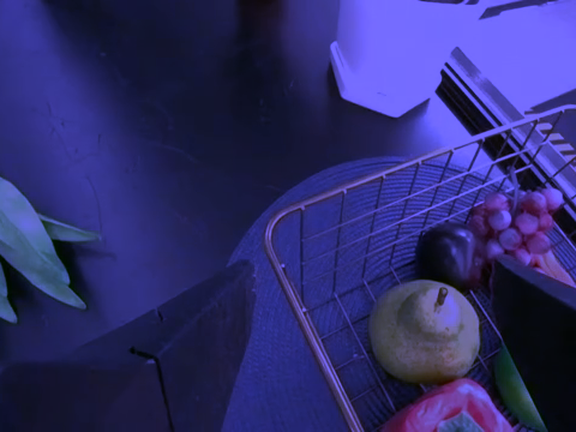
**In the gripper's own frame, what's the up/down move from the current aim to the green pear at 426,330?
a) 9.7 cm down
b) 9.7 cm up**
a)

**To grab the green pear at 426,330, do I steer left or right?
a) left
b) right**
b)

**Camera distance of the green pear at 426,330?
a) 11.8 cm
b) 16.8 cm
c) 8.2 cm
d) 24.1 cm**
d)

